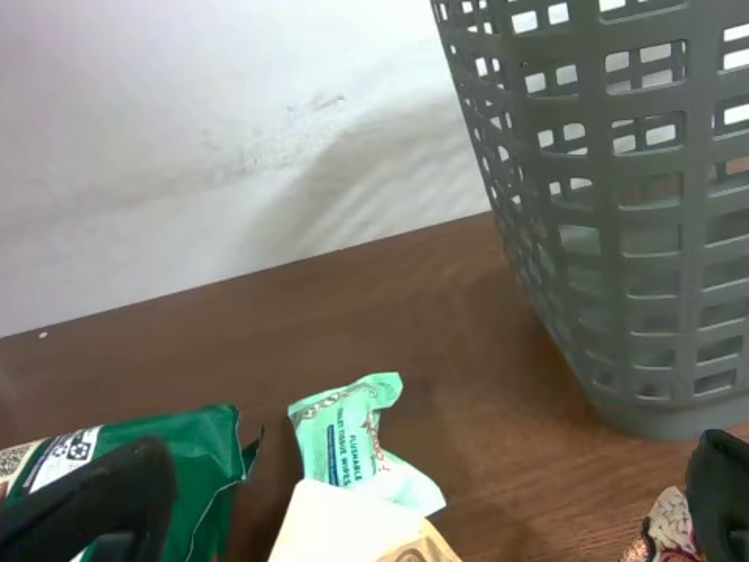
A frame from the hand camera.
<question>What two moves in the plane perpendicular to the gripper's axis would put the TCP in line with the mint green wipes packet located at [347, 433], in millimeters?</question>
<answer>You'd move 55 mm left and 131 mm down.</answer>
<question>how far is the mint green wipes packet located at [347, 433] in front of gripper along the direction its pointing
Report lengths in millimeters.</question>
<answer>About 150 mm, forward only.</answer>
